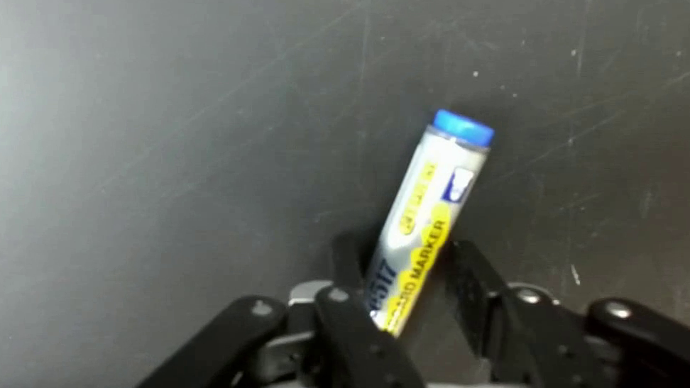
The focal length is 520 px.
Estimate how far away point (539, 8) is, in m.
0.153
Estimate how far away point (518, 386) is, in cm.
9.9
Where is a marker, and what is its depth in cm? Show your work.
Position in the image: (422, 206)
Opposite edges: (392, 207), (448, 234)
Span in the image = √((448 - 392)² + (234 - 207)²) = 62 px
True span ≈ 1.9 cm
Depth = focal length · true span / span in the image = 520 · 1.9 / 62 = 15.9 cm
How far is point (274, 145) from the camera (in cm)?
16.2
